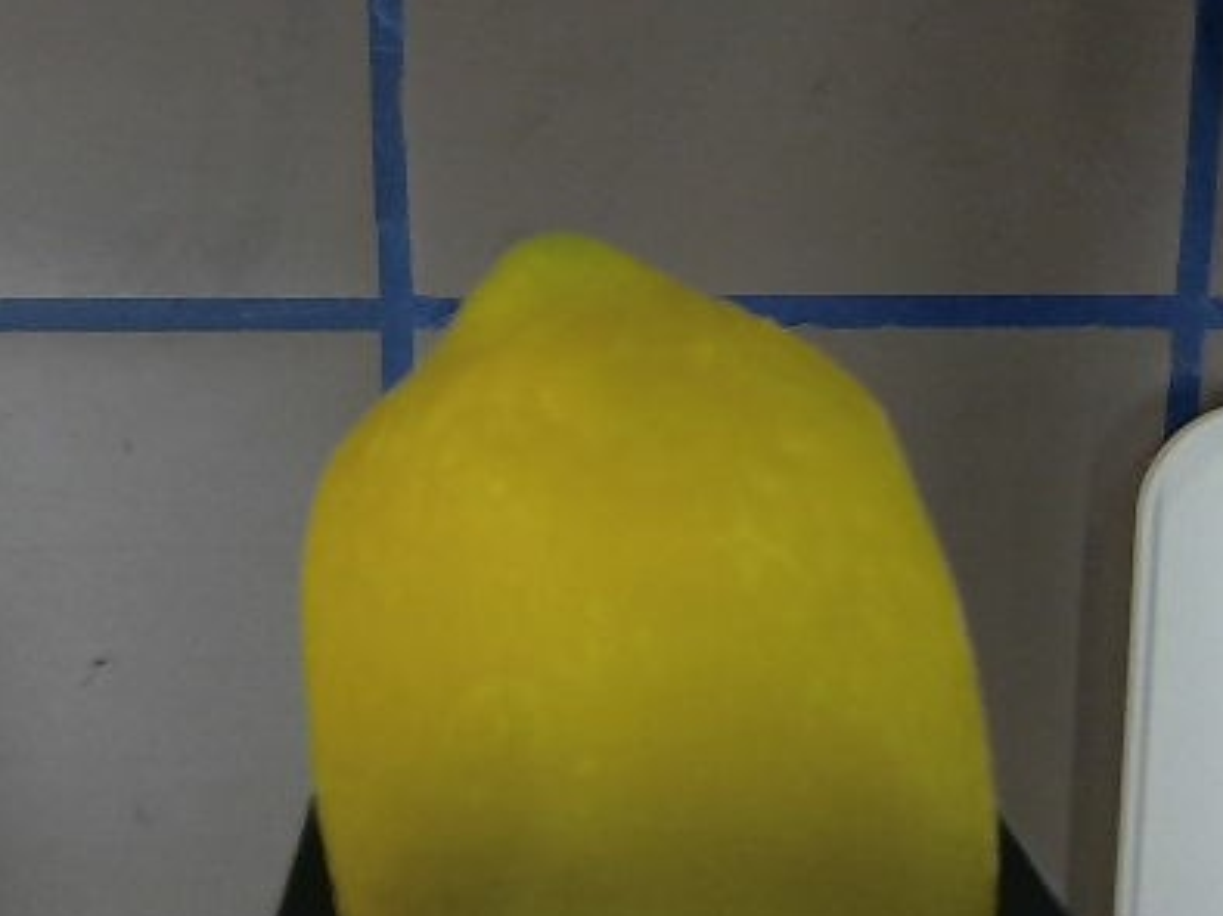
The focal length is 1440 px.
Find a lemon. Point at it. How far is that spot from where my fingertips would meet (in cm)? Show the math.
Where the fingertips would meet: pixel (646, 858), depth ≈ 16.0 cm
Lemon: pixel (659, 647), depth ≈ 12.2 cm
Forward = object depth - fingertip depth = 12.2 - 16.0 = -3.8 cm
Right of the fingertips ≈ -0.2 cm
Down from the fingertips ≈ -3.2 cm
Straight-line distance = √(forward² + right² + down²) = √((-3.8)² + (-0.2)² + (-3.2)²) = 5.0 cm
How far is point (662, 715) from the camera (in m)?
0.121
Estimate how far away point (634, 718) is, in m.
0.121
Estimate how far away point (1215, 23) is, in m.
0.416
